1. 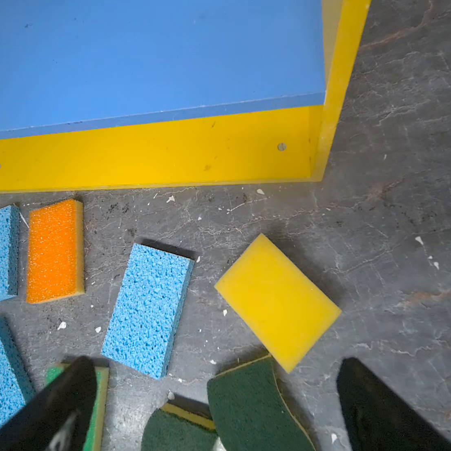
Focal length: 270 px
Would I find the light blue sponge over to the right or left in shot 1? left
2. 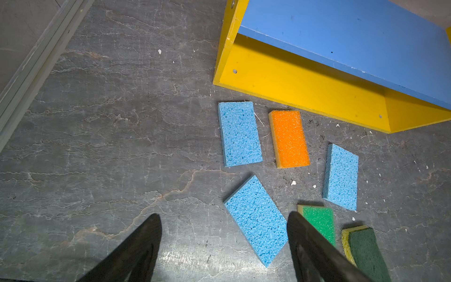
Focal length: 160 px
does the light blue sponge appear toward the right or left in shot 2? right
